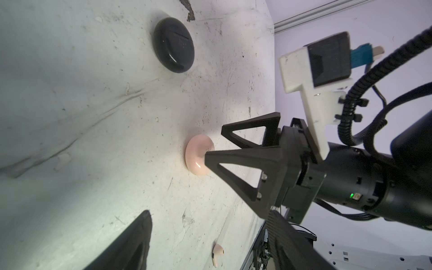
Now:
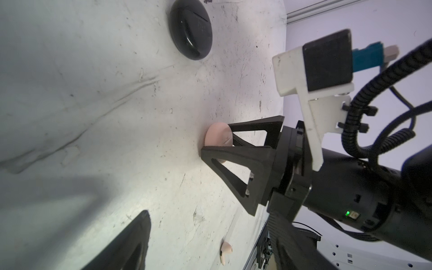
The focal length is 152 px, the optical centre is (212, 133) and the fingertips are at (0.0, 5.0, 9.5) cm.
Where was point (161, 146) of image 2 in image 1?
[148, 152]
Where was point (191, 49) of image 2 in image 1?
[173, 64]
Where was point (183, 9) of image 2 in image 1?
[164, 30]
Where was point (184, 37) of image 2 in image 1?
[166, 54]
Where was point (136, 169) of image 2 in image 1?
[123, 174]
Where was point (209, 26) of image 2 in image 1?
[190, 42]
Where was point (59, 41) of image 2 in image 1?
[53, 64]
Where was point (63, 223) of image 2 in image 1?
[56, 222]
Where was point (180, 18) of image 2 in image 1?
[162, 37]
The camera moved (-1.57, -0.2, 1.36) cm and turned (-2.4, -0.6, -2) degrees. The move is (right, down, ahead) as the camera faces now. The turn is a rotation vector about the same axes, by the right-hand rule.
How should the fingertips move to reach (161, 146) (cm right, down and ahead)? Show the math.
Match in image 1: (148, 152)
Lens distortion: small
With the camera's turn undone = (148, 152) rotated by (2.4, 0.6, 2) degrees = (150, 143)
Parallax in x = 150 − 161 = -11 px
Pixels from centre = 150 − 212 = -62 px
Depth = (focal length × move right − pixels from centre × move ahead) / parallax = (152 × (-1.57) − (-62) × 1.36) / (-11) = (-238.64 − (-84.32)) / (-11) = -154.32 / (-11) = 14.0 cm
Right of the camera = (x − centre x) × depth / focal length = (161 − 212) × 14.0 / 152 = -4.7 cm
Down from the camera = (y − centre y) × depth / focal length = (146 − 133) × 14.0 / 152 = 1.2 cm
From the fingertips = (right, down, depth) − fingertips = (-4.7, 1.2, 14.0) − (0.0, 5.0, 9.5) = (-4.7, -3.8, 4.5) cm
Between the fingers? no
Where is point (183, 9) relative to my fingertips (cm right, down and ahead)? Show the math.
Match in image 1: (164, 30)
Lens distortion: small
With the camera's turn undone = (164, 30) rotated by (2.4, 0.6, 2) degrees = (168, 19)
Parallax in x = 168 − 183 = -15 px
Pixels from centre = 168 − 212 = -44 px
Depth = (focal length × move right − pixels from centre × move ahead) / parallax = (152 × (-1.57) − (-44) × 1.36) / (-15) = (-238.64 − (-59.84)) / (-15) = -178.8 / (-15) = 11.9 cm
Right of the camera ≈ -2.3 cm
Down from the camera ≈ -9.1 cm
From the fingertips = (right, down, depth) − fingertips = (-2.3, -9.1, 11.9) − (0.0, 5.0, 9.5) = (-2.3, -14.1, 2.4) cm
Between the fingers? no
